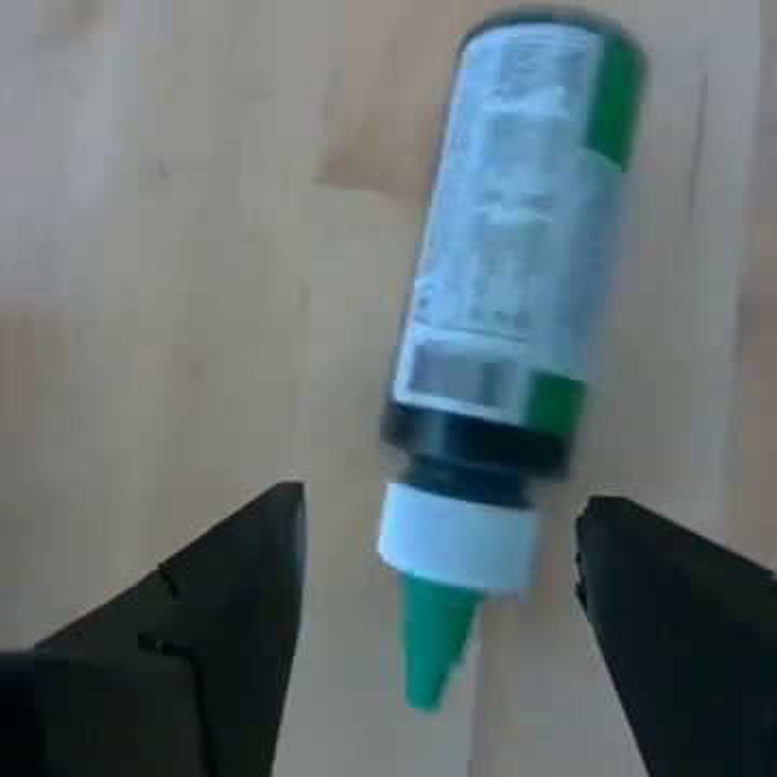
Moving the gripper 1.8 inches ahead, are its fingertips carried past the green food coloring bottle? yes
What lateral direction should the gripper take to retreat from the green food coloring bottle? left
